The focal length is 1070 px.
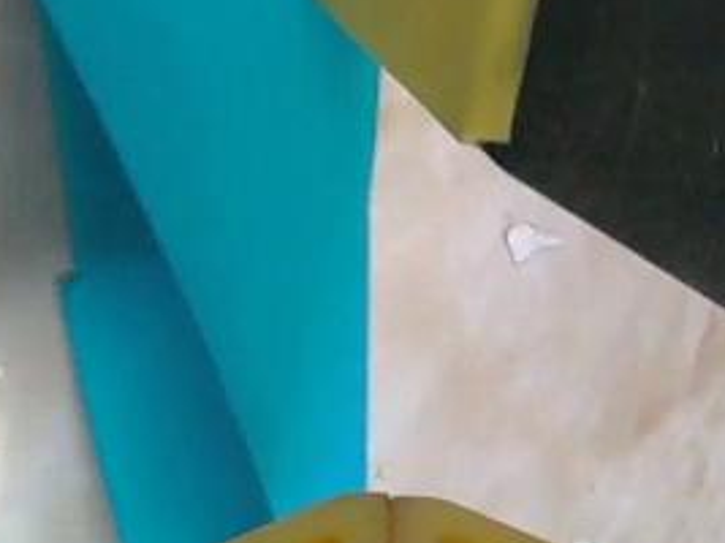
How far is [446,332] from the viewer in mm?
169

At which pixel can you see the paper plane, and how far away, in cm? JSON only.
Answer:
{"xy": [210, 44], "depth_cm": 12.3}

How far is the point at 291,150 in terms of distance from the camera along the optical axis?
0.443 feet

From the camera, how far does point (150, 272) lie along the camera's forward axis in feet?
0.41

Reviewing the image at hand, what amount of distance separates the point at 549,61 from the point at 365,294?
0.06m

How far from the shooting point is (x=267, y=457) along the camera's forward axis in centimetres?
14.4

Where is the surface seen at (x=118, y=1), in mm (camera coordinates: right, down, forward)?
(-26, -29, 113)

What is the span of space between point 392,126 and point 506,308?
0.04 metres

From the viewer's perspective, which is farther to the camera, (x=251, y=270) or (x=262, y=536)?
(x=251, y=270)

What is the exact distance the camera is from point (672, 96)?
3.93 inches

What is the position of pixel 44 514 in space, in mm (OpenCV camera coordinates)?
(-36, 27, 125)

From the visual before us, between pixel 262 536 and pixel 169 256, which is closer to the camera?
pixel 262 536

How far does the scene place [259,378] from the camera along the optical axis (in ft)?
0.46

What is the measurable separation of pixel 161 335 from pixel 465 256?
0.06 m

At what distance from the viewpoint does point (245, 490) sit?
14.2 cm

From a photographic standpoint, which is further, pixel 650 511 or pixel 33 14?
pixel 650 511

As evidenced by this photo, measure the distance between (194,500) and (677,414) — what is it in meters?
0.13

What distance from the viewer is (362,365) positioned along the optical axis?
0.504ft
